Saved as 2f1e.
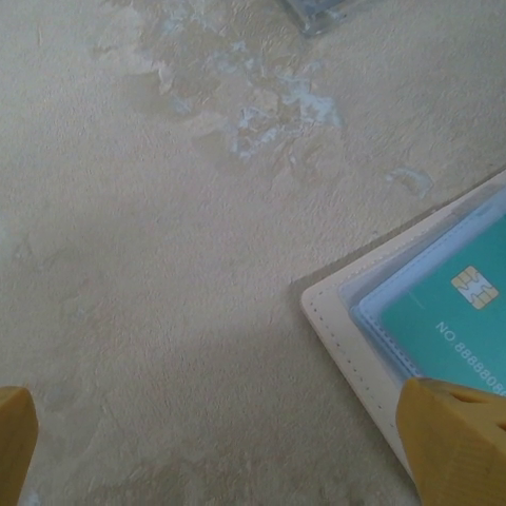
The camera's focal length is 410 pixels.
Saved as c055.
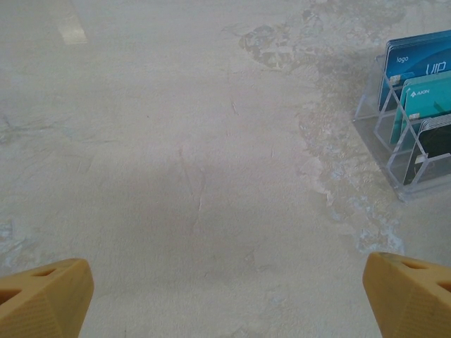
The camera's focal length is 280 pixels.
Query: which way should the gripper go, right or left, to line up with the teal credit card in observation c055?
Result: right
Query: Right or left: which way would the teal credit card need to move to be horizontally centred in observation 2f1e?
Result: left
